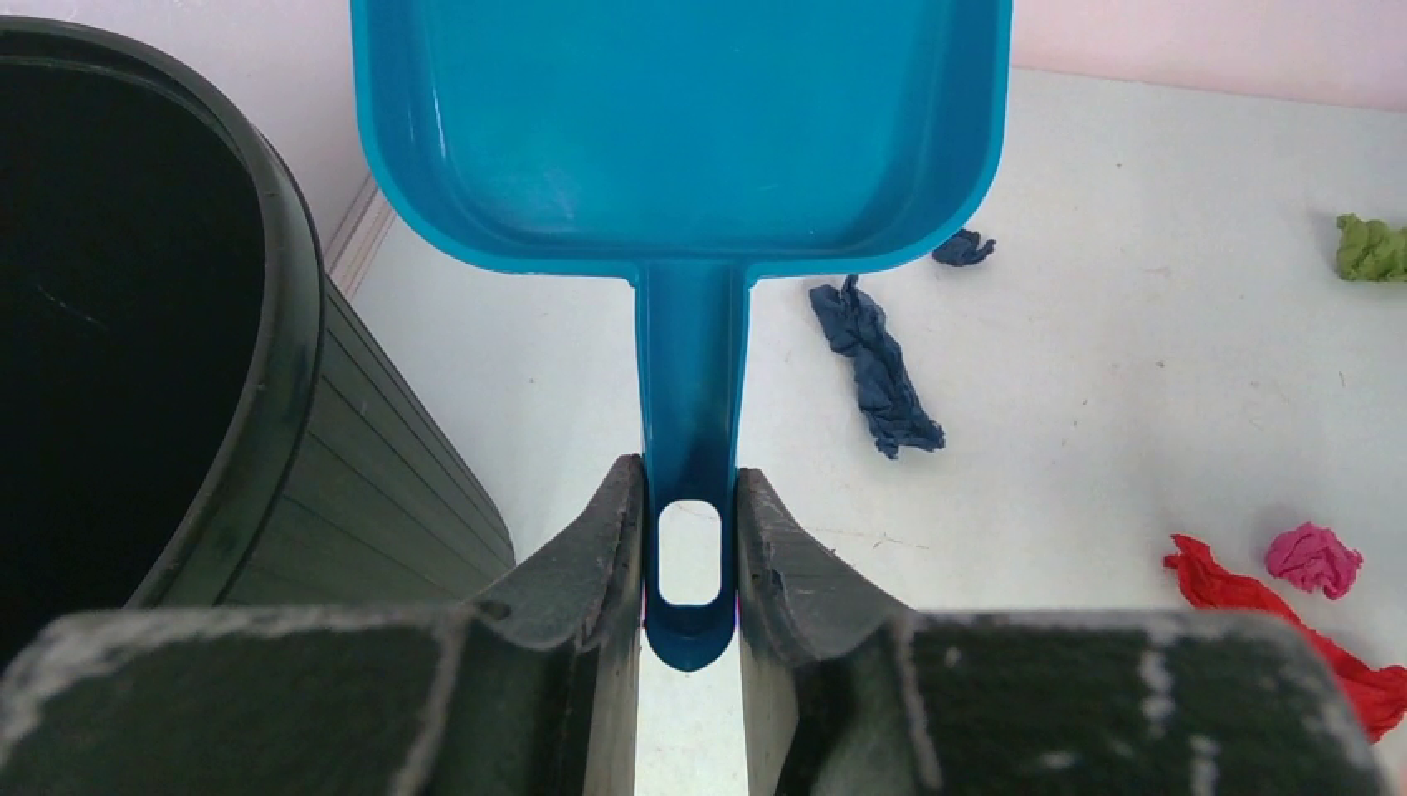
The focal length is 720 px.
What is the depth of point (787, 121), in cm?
14.1
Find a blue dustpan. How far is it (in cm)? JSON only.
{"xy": [686, 148], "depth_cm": 14.0}
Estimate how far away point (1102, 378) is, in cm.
43.2
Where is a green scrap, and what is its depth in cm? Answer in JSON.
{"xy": [1369, 241], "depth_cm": 43.7}
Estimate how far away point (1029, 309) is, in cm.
45.6
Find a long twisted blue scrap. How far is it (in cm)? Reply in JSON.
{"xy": [847, 310], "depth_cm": 44.0}
